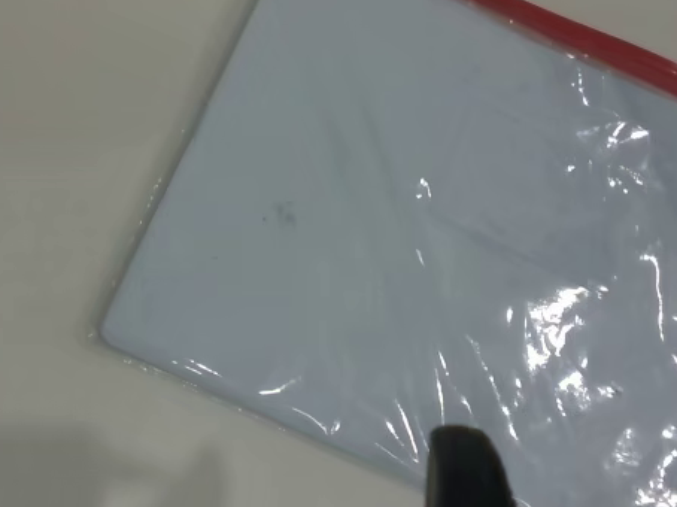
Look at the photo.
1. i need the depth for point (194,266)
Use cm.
About 37.8 centimetres.
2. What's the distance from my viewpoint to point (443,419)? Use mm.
About 394 millimetres.
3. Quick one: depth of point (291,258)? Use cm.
About 39.2 centimetres.
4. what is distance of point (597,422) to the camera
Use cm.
About 41.3 centimetres.
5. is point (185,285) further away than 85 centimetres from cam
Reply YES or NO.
NO.
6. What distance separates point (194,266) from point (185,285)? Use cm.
About 0.9 centimetres.
